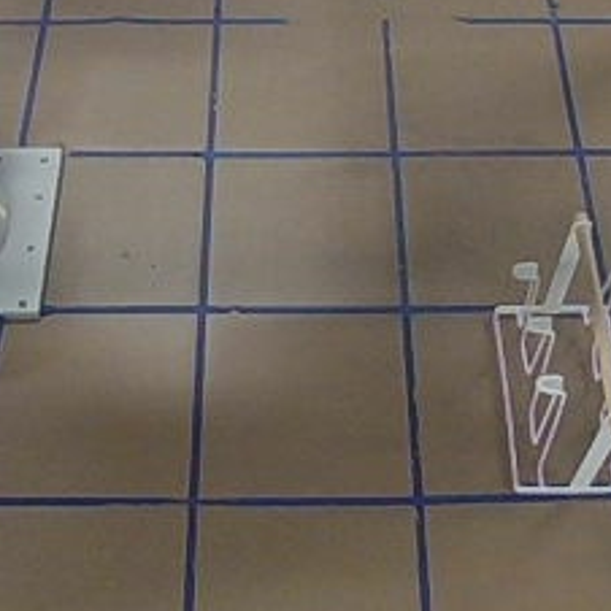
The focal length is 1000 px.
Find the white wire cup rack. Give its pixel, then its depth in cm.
(571, 409), 111.1 cm
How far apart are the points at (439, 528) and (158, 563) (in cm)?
29.5
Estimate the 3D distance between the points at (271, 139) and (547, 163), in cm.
35.9
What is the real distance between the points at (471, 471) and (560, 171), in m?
0.438
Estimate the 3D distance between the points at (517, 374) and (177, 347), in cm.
38.9
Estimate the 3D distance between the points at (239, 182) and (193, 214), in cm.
7.5
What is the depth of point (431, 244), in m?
1.224
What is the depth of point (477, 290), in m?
1.189
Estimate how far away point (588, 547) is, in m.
1.032
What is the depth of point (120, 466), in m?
1.084
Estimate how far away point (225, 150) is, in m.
1.300
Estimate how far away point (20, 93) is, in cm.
135.1
